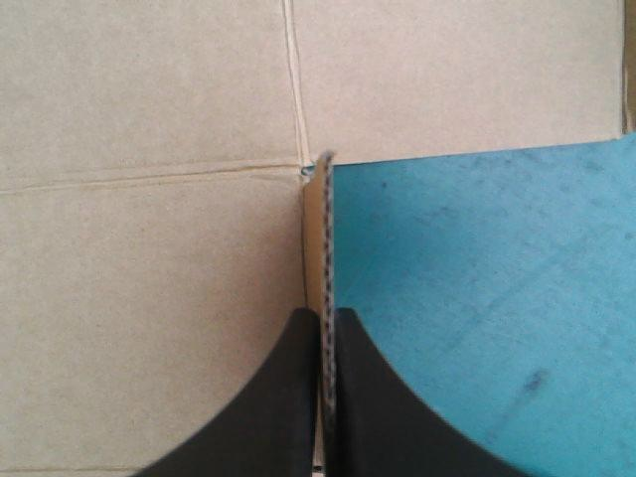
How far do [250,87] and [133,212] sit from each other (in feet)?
0.196

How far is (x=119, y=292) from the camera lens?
179mm

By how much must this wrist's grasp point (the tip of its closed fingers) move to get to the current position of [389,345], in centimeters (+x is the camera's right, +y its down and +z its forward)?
(2.5, 1.5, 5.5)

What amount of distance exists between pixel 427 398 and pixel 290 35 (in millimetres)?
136

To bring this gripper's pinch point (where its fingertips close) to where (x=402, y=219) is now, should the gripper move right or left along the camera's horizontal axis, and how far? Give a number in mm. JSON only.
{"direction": "right", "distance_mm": 28}

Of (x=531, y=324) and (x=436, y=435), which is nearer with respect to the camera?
(x=436, y=435)

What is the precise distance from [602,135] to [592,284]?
5.0cm

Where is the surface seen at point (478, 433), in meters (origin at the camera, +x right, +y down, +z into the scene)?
(0.059, 0.080, 0.182)

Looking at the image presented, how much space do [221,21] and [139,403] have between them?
0.141 metres

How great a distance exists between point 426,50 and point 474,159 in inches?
1.54

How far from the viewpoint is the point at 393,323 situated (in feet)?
0.578

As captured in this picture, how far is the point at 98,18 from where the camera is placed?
0.529ft

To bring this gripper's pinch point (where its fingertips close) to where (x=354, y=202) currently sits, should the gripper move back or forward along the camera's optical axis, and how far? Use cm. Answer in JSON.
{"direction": "forward", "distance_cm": 4.7}

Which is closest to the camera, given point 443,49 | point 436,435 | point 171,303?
point 436,435

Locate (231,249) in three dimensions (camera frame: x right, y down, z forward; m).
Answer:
(-0.030, 0.012, 0.174)

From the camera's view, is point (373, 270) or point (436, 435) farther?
point (373, 270)

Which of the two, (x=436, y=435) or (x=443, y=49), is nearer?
(x=436, y=435)

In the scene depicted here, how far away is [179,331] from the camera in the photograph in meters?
0.180

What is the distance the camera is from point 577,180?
16.4 cm

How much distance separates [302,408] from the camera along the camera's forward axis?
77mm

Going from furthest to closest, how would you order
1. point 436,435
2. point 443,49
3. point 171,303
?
point 171,303 > point 443,49 > point 436,435

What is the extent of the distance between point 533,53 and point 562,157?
3.5cm

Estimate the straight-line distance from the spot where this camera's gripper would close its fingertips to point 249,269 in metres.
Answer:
0.060

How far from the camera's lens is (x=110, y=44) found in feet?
0.534

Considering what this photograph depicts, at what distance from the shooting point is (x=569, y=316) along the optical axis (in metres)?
0.172

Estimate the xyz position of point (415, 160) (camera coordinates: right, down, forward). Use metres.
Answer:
(0.033, -0.018, 0.166)

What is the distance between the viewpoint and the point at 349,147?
0.544 feet
